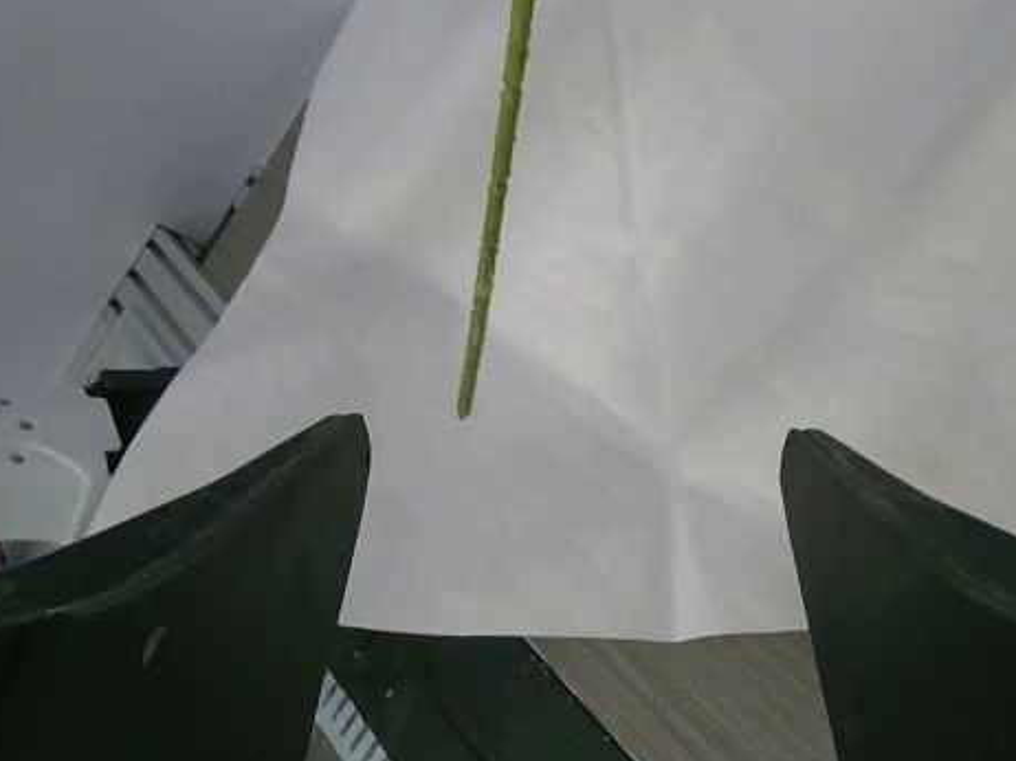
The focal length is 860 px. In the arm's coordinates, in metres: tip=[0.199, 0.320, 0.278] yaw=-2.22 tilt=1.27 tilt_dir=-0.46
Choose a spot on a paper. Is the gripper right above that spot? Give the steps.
Paper: at (882, 168)
Where the gripper would land: (894, 568)
Offset right in the picture ≈ 0.016 m
Offset up in the picture ≈ 0.184 m
Picture right, in the arm's axes = (cos(yaw), sin(yaw)) = (cos(-2.22), sin(-2.22)) = (-0.605, -0.797)
Picture up, in the arm's axes = (-sin(yaw), cos(yaw)) = (0.797, -0.605)
Move = offset right × picture right + offset up × picture up = 0.016 × (-0.605, -0.797) + 0.184 × (0.797, -0.605) = (0.137, -0.124) m
Goal = tip + move = (0.199, 0.320) + (0.137, -0.124) = (0.336, 0.196) m
Distance to move = √(0.137² + (-0.124)²) = 0.185 m
Lined up (within 0.02 m)? 0.185 ≥ 0.02, so no
